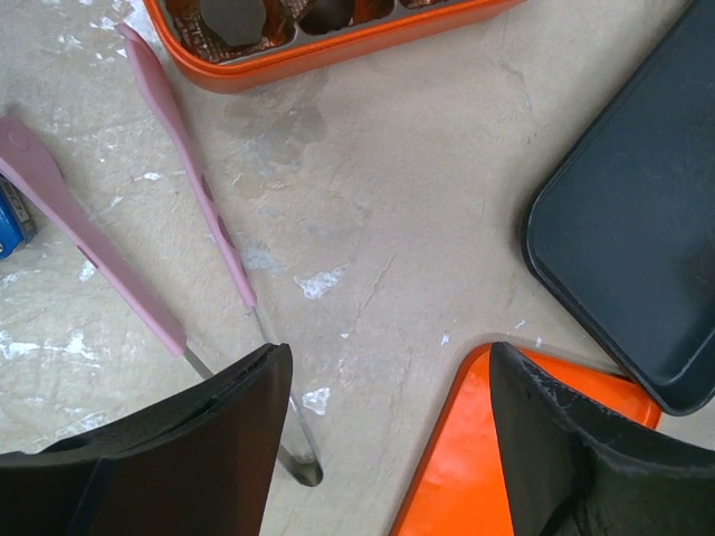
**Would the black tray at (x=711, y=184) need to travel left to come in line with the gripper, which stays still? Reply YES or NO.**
YES.

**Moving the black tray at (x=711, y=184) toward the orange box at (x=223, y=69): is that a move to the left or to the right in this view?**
left

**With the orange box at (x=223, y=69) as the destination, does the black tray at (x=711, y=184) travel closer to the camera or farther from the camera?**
closer

